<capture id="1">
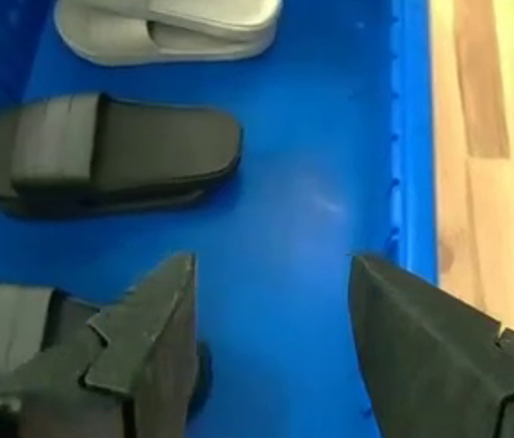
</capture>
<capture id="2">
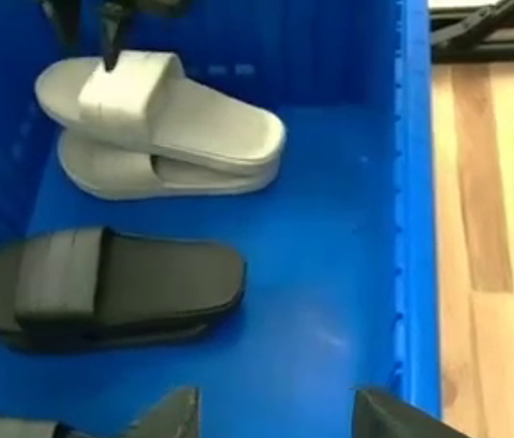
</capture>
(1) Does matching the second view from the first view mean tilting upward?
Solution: yes
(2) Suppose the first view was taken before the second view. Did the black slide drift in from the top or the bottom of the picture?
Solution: the top
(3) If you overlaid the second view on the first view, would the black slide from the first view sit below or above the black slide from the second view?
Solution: above
